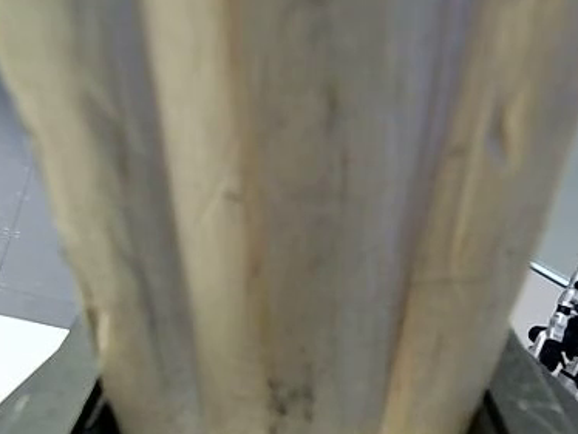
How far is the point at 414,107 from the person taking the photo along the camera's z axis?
0.041m

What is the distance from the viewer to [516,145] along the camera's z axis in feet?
0.140

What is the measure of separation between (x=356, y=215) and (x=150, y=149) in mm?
20

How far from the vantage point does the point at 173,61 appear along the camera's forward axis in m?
0.040

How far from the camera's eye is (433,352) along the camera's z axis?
0.053 meters

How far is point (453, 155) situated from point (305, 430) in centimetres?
3.8

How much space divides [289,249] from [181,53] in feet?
0.066

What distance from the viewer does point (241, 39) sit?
0.038 metres

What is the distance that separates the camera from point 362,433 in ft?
0.188

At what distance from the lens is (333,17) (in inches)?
1.47

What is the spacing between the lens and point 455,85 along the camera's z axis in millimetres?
40

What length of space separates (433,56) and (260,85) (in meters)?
0.015

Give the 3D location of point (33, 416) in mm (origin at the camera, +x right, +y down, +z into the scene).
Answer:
(-31, 24, 57)

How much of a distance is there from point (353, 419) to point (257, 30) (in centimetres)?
4.5

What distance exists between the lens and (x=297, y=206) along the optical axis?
0.044 meters

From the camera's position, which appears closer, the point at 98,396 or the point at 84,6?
the point at 84,6

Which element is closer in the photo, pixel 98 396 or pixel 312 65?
pixel 312 65

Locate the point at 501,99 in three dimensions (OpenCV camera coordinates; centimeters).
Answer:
(1.9, -1.0, 4.1)

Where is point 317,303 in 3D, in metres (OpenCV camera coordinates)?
(0.003, 0.009, 0.049)

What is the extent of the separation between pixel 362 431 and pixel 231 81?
4.4 centimetres
